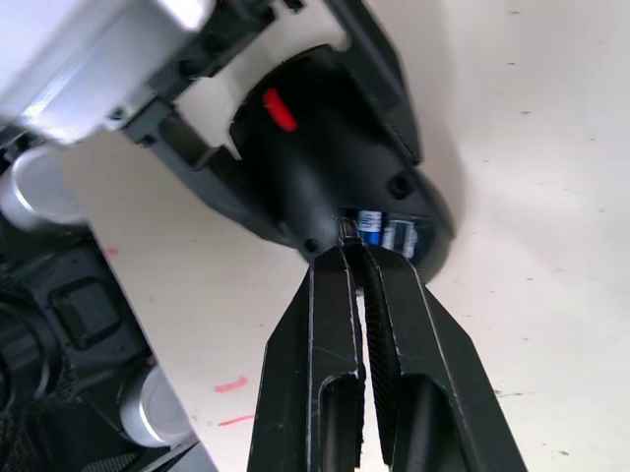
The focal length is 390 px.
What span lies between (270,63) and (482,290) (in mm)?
130

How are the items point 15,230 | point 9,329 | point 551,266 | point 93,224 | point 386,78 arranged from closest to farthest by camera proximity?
1. point 386,78
2. point 551,266
3. point 93,224
4. point 9,329
5. point 15,230

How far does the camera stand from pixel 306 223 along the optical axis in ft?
0.488

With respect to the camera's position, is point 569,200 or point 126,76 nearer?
point 126,76

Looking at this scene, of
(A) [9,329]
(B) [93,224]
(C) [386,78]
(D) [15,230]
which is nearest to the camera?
(C) [386,78]

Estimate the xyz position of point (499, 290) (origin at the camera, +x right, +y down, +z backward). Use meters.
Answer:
(0.075, 0.024, -0.154)

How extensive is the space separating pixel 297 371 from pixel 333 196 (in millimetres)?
87

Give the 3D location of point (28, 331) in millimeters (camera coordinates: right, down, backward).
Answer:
(-236, 82, -309)

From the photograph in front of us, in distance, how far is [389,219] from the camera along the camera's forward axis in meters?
0.138

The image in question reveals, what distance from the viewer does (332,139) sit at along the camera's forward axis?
5.34 inches

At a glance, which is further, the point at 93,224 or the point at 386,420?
the point at 93,224

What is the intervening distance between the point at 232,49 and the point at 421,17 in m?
0.077

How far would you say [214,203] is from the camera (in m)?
0.143

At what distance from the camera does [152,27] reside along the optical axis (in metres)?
0.074

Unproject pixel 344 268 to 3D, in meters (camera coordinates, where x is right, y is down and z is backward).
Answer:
(0.006, 0.007, -0.078)

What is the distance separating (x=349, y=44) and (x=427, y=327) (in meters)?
0.094

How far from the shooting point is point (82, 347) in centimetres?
33.8

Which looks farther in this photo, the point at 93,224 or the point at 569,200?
the point at 93,224

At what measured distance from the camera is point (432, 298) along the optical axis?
7.1 cm

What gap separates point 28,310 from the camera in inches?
12.51

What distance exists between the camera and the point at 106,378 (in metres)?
0.364

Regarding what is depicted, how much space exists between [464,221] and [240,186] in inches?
3.50

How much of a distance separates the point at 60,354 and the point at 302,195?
0.997 feet
